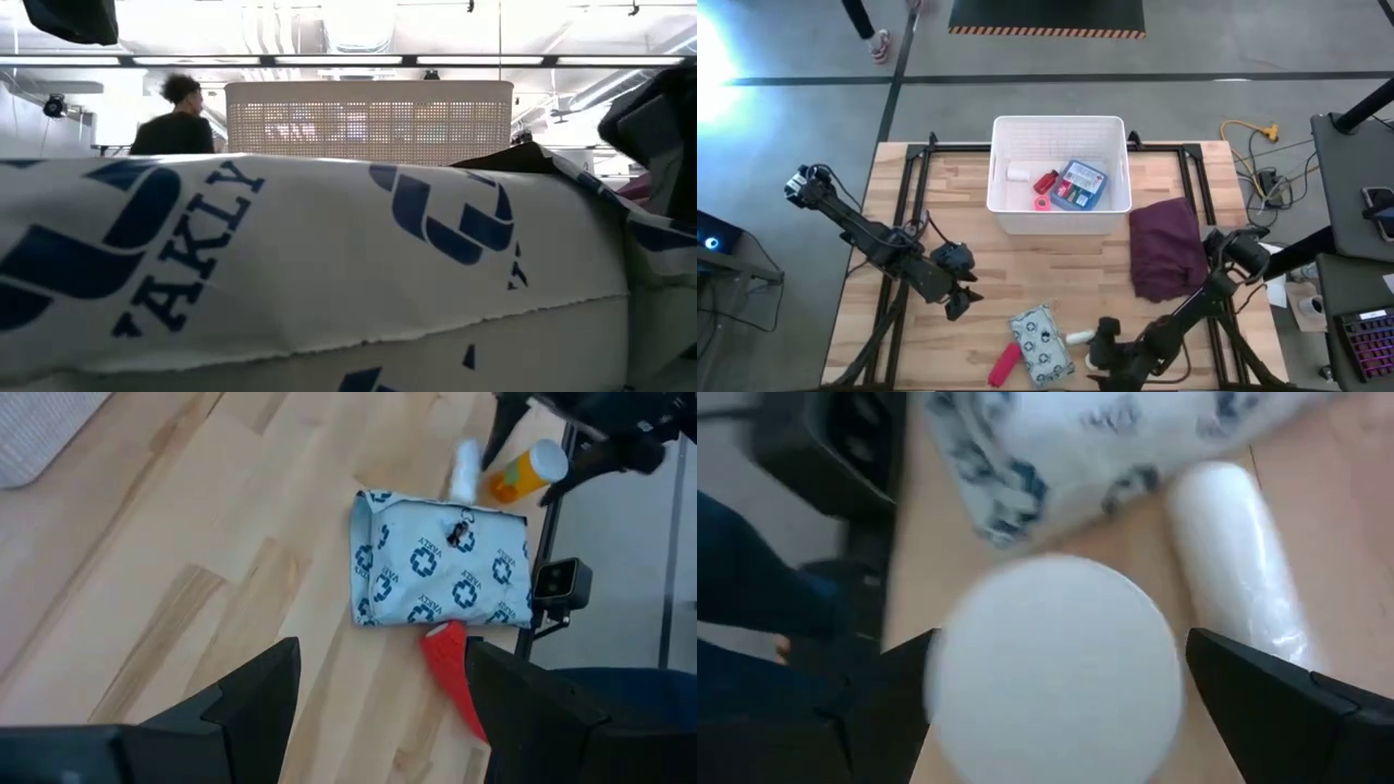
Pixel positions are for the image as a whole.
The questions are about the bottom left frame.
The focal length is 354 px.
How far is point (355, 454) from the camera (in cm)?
36.1
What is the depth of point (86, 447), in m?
0.264
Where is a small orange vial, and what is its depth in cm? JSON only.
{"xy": [512, 480], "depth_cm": 40.0}
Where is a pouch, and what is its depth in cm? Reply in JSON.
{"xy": [442, 565], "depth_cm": 31.6}
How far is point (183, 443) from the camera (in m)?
0.294
